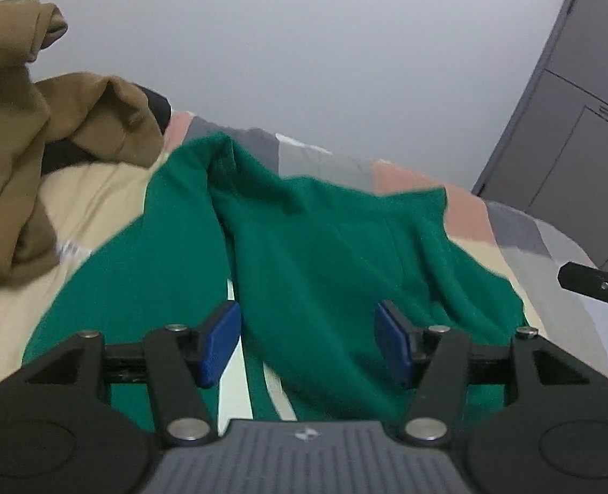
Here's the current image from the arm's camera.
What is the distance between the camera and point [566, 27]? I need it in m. 1.40 m.
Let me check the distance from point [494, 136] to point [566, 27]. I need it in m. 0.69 m.
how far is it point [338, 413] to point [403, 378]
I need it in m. 0.22 m.
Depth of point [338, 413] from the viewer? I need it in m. 0.30 m.
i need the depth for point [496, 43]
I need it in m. 1.52 m.
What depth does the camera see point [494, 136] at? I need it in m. 1.84 m.
